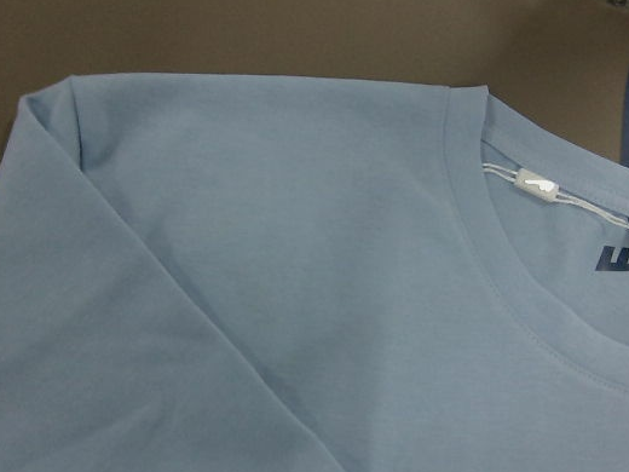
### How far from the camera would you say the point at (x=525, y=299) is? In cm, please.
About 21.8 cm from the camera.

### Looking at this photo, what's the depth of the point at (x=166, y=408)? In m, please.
The depth is 0.184 m.

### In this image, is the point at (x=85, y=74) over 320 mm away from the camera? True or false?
false

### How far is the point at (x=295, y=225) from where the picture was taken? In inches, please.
The camera is 8.4 in from the point at (x=295, y=225).

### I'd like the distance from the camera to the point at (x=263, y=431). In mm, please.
187 mm, roughly.

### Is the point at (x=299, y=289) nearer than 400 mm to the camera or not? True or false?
true

